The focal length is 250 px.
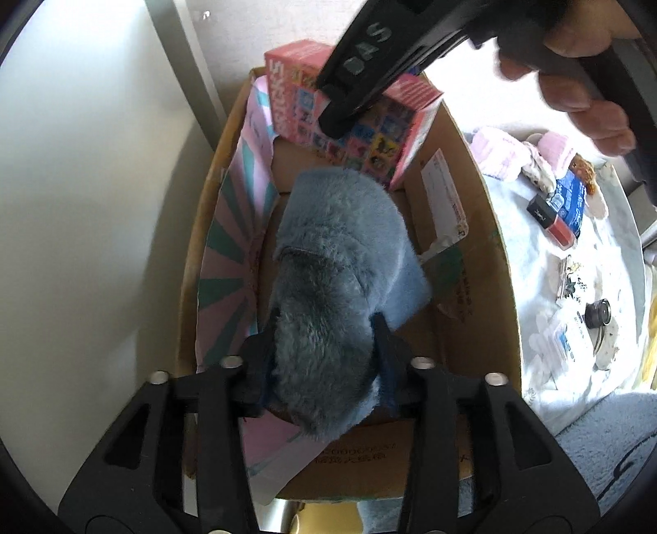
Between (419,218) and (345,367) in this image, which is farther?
(419,218)

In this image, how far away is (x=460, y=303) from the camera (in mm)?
168

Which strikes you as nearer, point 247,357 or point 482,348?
point 247,357

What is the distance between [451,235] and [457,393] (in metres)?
0.139

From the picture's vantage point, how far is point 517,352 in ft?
0.345

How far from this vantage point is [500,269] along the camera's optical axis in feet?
0.410

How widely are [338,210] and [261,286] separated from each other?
0.145 meters

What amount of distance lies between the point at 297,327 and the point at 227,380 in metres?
0.031

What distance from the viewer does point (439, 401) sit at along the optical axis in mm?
57

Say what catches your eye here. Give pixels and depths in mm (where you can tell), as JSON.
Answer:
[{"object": "red lipstick", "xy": [550, 218]}, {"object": "white cloth", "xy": [546, 296]}, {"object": "open cardboard box", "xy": [489, 214], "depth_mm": 132}, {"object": "grey-blue plush toy", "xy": [337, 263], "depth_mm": 95}, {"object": "red box", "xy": [370, 136]}, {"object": "blue packet", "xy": [571, 201]}]

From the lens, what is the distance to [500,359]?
12.0cm

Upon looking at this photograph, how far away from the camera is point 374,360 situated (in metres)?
0.088

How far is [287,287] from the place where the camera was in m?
0.097

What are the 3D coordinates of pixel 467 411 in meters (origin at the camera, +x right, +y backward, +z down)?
(0.045, -0.062, 0.046)

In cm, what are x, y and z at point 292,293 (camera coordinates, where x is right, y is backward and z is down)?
(-1.3, -9.5, 1.0)

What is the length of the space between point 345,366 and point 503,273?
10.9 centimetres

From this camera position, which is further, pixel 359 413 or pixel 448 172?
pixel 448 172

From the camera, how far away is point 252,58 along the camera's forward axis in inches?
6.86
